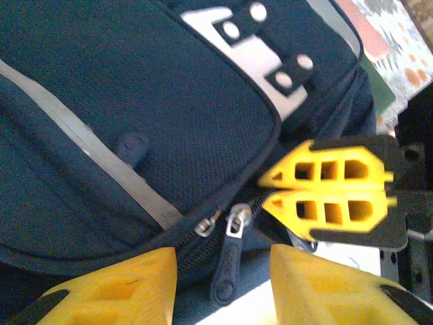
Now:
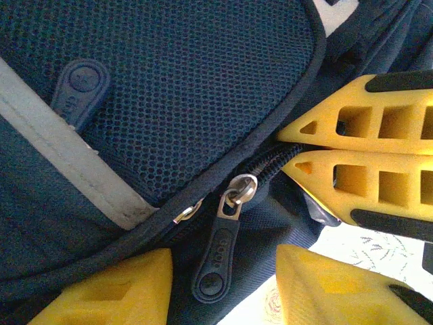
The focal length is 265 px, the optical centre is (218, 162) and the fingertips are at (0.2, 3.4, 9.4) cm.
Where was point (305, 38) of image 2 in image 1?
[267, 119]
